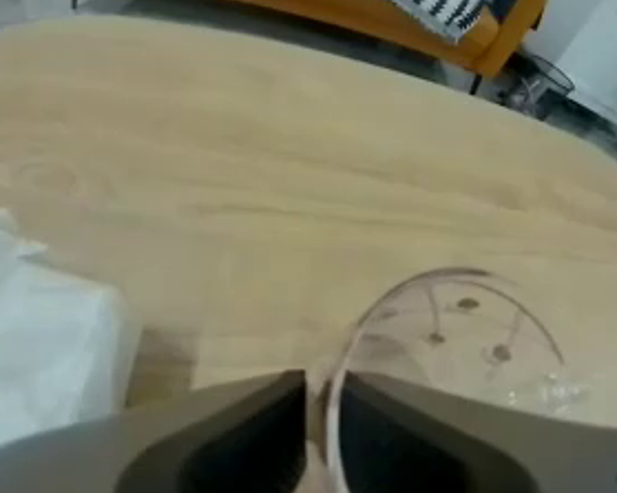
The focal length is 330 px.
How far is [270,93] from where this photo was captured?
260 millimetres

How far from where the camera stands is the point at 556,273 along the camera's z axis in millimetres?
238

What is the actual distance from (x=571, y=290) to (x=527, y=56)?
1636mm

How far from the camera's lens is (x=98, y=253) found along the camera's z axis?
0.166 metres

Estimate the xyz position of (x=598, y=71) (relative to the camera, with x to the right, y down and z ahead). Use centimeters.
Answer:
(131.0, -75.9, 108.8)

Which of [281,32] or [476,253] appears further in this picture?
[281,32]

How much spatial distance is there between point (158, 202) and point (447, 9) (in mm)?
1124

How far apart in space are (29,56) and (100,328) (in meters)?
0.293

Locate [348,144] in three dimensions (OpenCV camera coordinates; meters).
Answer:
(0.031, -0.079, 0.251)

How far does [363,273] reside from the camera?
19.9 centimetres

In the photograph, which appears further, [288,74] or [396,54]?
[396,54]

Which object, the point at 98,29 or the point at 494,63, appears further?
the point at 494,63

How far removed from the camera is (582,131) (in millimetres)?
1439

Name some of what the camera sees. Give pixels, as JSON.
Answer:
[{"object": "glass", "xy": [467, 330]}]

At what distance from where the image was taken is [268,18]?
118.5cm

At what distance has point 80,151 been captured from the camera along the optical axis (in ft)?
0.632

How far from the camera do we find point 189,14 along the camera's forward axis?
1.093 m

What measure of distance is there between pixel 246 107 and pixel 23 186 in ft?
0.549
